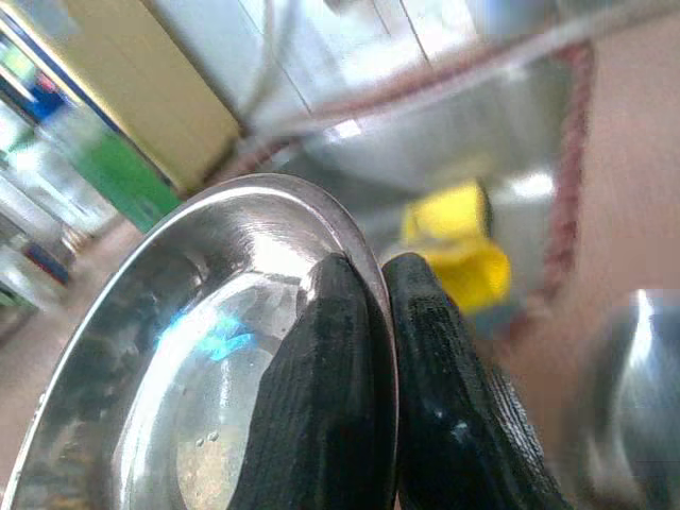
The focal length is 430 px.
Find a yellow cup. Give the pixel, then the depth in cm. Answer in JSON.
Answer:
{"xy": [458, 250], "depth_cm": 32.6}

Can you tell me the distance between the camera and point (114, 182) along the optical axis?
0.470 metres

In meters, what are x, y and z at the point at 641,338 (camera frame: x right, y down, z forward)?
(0.100, 0.029, 0.140)

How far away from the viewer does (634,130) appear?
0.214m

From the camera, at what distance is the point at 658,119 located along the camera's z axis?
21.0cm

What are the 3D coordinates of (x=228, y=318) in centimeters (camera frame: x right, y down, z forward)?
(-4.4, 2.7, 17.1)

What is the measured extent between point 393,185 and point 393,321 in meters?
0.452

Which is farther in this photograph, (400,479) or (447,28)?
(447,28)

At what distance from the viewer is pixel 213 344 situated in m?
0.171

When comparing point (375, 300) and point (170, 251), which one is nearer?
point (375, 300)

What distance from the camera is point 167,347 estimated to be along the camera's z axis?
0.598 ft

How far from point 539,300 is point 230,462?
0.433ft

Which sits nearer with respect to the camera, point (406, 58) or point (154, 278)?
point (154, 278)

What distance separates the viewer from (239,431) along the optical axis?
14.6 cm

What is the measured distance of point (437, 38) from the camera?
0.458 metres

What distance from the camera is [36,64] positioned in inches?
19.43

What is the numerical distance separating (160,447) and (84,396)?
0.038m

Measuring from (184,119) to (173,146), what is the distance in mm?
45
